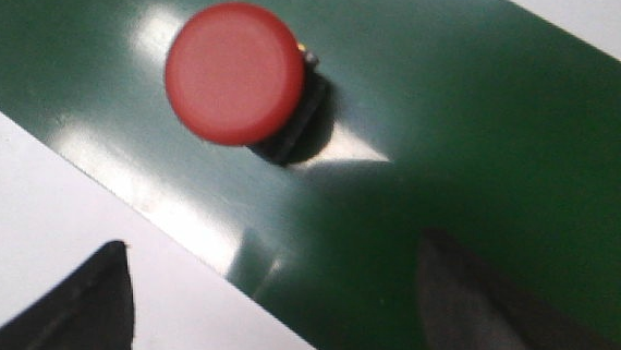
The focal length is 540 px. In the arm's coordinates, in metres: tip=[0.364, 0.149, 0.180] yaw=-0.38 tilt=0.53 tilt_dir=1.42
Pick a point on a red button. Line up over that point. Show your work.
Red button: at (234, 65)
Going straight down, the gripper lands at: (313, 250)
Offset right in the picture ≈ -0.013 m
Offset up in the picture ≈ 0.052 m
Picture right, in the arm's axes = (cos(yaw), sin(yaw)) = (cos(-0.38), sin(-0.38)) = (0.929, -0.371)
Picture up, in the arm's axes = (-sin(yaw), cos(yaw)) = (0.371, 0.929)
Move = offset right · picture right + offset up · picture up = -0.013 · (0.929, -0.371) + 0.052 · (0.371, 0.929) = (0.007, 0.053) m
Goal = tip + move = (0.364, 0.149) + (0.007, 0.053) = (0.371, 0.202) m
Length of the move = √(0.007² + 0.053²) = 0.053 m
Lined up before the move (within 0.02 m)? 0.053 ≥ 0.02, so no
